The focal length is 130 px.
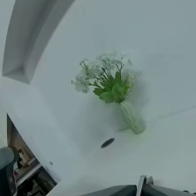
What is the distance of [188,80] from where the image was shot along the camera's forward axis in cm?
33.4

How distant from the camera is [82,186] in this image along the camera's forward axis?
0.35m

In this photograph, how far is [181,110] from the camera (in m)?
0.38

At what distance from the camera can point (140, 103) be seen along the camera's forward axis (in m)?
0.48

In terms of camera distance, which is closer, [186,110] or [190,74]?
[190,74]

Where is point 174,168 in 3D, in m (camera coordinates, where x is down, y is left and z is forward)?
(0.132, -0.135, 0.195)

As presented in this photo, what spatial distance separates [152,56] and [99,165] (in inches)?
15.61

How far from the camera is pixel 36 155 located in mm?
1198

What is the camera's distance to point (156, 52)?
1.239ft

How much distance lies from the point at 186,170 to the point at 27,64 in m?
1.17

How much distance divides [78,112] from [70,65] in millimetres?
260

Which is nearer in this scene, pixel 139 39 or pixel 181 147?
pixel 181 147

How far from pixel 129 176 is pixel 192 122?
0.22 m

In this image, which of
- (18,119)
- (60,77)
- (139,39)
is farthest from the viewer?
(18,119)

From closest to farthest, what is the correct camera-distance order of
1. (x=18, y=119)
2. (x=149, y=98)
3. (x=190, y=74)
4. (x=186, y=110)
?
(x=190, y=74)
(x=186, y=110)
(x=149, y=98)
(x=18, y=119)

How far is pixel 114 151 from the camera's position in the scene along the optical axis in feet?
1.45

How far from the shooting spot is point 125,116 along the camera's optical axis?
1.421ft

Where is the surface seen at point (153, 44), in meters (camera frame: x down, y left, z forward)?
(-0.169, -0.158, 0.377)

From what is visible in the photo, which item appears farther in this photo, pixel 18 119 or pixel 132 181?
pixel 18 119

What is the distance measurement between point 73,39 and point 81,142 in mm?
633

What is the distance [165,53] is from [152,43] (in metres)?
0.05

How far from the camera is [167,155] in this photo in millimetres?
242

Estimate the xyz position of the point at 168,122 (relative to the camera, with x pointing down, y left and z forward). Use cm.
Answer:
(7.4, -22.0, 37.6)
